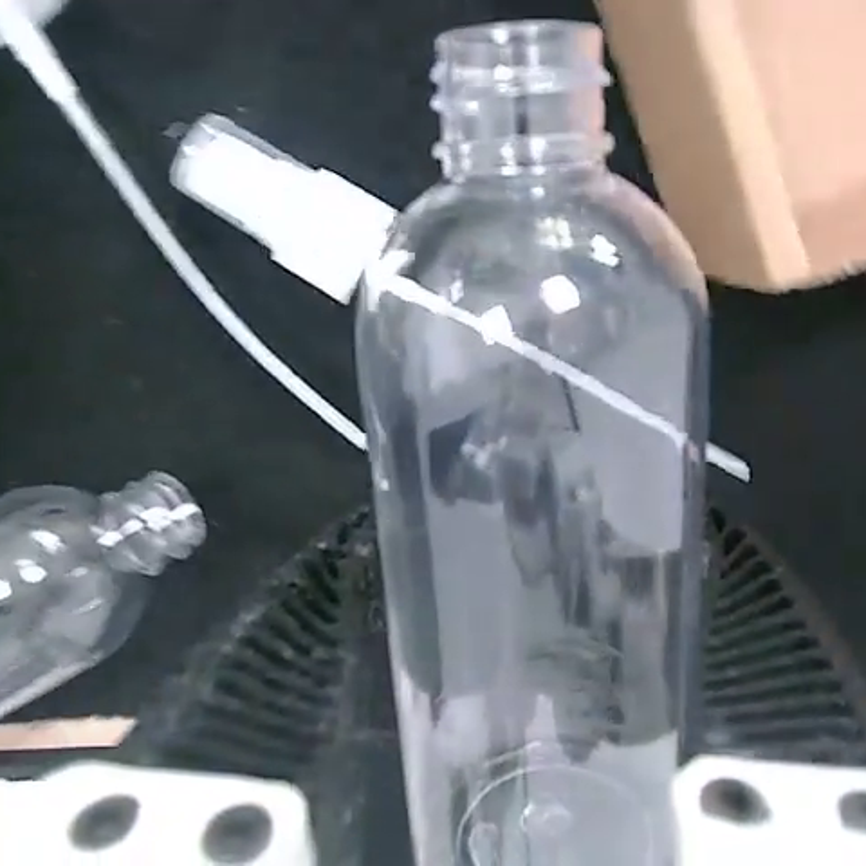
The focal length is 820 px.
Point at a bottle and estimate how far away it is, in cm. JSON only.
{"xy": [47, 563], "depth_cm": 17.1}
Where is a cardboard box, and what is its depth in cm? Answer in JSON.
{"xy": [825, 136], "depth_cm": 19.6}
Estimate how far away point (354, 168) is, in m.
0.18
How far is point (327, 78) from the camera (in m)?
0.18
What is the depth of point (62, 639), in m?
0.17
